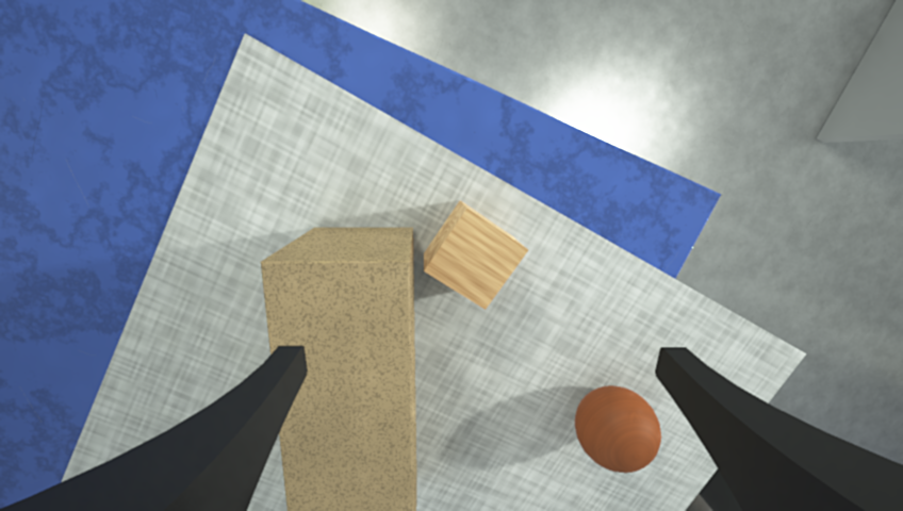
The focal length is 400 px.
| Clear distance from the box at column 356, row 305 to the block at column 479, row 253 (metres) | 0.007 |
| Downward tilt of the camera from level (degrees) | 76 |
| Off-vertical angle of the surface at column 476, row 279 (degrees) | 90 |
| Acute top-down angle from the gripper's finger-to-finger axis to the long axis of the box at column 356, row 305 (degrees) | 90 |
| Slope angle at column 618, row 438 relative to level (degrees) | 34 |
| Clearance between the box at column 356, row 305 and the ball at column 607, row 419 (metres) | 0.114 |
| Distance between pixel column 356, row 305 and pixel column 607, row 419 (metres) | 0.188 |
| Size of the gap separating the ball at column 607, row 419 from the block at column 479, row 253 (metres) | 0.110 |
